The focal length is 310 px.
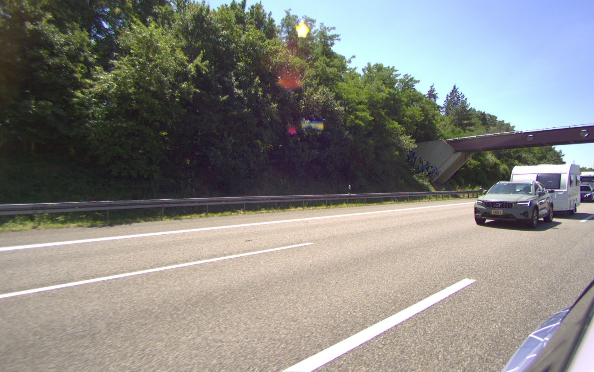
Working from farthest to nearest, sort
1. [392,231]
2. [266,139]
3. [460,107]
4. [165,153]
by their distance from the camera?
[460,107] > [266,139] > [165,153] > [392,231]

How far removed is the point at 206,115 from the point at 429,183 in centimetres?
2837

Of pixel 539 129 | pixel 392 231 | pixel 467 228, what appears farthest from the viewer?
pixel 539 129

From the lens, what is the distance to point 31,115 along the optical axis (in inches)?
524

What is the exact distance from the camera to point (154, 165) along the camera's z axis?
16673mm

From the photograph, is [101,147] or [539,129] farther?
[539,129]

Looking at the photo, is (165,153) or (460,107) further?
(460,107)

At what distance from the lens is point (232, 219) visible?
1224 centimetres

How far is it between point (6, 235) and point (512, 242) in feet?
43.9

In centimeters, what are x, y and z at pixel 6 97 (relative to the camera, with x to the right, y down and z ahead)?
(-1209, -343, 1295)

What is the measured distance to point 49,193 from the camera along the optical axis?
531 inches

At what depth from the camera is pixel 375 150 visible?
100 feet

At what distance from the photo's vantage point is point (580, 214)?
1446 centimetres

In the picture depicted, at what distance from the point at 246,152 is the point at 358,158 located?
1310 cm

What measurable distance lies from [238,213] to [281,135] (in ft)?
33.3

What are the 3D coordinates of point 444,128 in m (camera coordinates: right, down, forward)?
(22.72, -7.83, 46.14)

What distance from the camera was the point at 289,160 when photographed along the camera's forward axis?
24491mm

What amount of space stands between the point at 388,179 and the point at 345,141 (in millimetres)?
10101

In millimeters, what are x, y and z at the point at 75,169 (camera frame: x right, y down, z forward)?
(-10953, -613, 15424)

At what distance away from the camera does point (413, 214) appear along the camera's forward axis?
14.4m

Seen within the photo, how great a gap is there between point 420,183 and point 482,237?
2904 centimetres

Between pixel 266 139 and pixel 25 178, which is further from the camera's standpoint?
pixel 266 139

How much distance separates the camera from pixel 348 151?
27.3m
